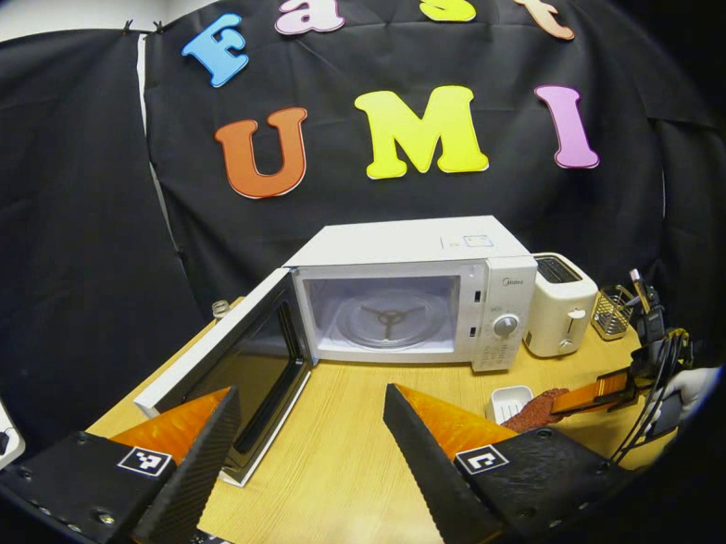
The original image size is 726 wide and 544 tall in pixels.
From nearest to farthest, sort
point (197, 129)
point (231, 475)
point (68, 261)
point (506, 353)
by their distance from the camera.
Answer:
1. point (231, 475)
2. point (506, 353)
3. point (68, 261)
4. point (197, 129)

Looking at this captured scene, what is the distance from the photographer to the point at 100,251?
0.607 m

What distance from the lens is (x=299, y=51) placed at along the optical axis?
62.2 cm

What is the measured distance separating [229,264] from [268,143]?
1.485 feet

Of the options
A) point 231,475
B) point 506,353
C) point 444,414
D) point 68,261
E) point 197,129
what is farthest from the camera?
point 197,129

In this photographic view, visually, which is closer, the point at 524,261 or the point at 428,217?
the point at 524,261

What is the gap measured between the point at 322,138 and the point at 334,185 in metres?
0.159

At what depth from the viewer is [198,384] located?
0.801 ft

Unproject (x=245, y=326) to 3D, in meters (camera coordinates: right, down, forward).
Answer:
(-0.144, 0.078, 0.342)

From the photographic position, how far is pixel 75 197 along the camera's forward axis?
50.7 centimetres

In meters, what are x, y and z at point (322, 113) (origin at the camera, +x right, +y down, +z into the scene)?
(-0.097, -0.502, 0.710)

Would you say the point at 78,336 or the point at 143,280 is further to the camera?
the point at 143,280

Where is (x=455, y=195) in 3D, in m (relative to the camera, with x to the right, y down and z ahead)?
(0.258, -0.233, 0.761)

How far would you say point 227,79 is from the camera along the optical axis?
0.651 meters

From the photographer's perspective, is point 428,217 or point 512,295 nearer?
point 512,295

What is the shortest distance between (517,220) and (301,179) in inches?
24.76

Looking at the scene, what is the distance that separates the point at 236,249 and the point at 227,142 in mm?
385

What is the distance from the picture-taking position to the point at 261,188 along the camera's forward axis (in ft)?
2.603

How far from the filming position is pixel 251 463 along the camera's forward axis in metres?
0.311

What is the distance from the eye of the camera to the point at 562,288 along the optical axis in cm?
43.2

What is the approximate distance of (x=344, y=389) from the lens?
48.6 cm

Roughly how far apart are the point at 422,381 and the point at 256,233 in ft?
2.173

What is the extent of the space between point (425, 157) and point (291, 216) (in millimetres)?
428
